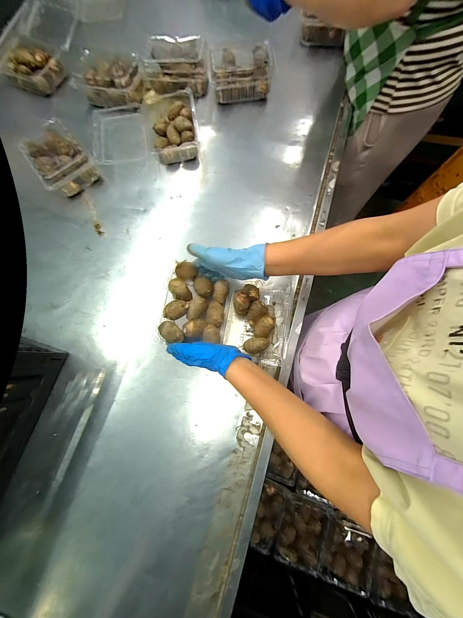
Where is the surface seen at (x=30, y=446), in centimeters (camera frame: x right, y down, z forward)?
(-40.6, 27.7, 45.9)

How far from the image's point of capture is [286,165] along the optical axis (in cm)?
59.9

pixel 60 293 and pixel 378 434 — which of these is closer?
pixel 378 434

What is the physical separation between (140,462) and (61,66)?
105.0cm

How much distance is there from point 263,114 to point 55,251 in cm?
66.5

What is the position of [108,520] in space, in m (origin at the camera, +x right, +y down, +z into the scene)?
(-0.231, 0.396, 0.426)

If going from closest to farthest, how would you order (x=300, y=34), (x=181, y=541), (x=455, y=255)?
(x=455, y=255) → (x=181, y=541) → (x=300, y=34)

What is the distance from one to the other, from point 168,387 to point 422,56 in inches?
32.47

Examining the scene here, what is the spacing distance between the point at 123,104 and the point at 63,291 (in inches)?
21.17

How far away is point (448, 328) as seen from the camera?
0.612 ft

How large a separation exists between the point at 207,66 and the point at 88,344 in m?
0.752

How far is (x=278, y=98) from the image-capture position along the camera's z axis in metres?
0.640

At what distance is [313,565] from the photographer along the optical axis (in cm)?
62.5

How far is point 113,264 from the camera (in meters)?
0.544

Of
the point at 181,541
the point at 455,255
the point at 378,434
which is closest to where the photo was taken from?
the point at 455,255

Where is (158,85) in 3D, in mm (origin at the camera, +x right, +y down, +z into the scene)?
(-196, -600, 612)

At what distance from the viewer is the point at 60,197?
1.927 ft

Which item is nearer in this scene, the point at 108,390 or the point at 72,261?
the point at 108,390

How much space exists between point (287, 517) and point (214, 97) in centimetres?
119.1

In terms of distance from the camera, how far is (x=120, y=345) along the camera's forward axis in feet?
1.648

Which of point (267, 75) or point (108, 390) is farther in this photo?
point (267, 75)

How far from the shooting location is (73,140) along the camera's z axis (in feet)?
1.767

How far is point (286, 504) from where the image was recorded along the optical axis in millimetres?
649
